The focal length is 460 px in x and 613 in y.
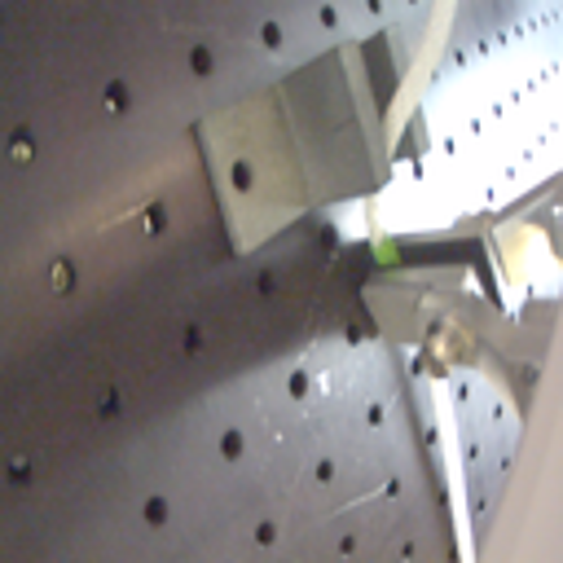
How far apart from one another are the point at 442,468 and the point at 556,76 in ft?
0.661

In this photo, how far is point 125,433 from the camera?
10.1cm

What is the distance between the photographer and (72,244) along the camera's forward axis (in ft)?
0.309

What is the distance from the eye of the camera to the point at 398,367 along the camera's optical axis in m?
0.154

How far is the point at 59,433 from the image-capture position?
0.092 meters

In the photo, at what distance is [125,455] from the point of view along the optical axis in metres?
0.101

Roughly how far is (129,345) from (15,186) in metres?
0.037

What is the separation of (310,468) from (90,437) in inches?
2.54

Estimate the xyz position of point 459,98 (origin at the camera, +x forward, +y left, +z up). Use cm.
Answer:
(17.8, -7.3, 5.8)

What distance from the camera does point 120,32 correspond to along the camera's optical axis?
0.325 ft

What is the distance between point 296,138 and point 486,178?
10.8cm

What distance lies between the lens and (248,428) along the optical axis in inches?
4.75

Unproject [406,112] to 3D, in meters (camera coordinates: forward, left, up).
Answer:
(0.113, -0.031, 0.033)

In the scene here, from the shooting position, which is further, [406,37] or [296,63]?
[406,37]

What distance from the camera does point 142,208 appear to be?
0.341 ft

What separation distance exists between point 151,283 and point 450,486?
0.132m

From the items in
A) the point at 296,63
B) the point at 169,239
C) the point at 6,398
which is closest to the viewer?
the point at 6,398

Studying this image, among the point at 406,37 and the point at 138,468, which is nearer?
the point at 138,468

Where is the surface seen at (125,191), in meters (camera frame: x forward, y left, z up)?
(0.101, 0.037, 0.016)

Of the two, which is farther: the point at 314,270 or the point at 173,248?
the point at 314,270

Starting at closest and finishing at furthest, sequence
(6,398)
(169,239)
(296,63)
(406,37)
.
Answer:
(6,398)
(169,239)
(296,63)
(406,37)

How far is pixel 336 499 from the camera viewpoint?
0.139 m

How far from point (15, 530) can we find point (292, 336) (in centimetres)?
8.1
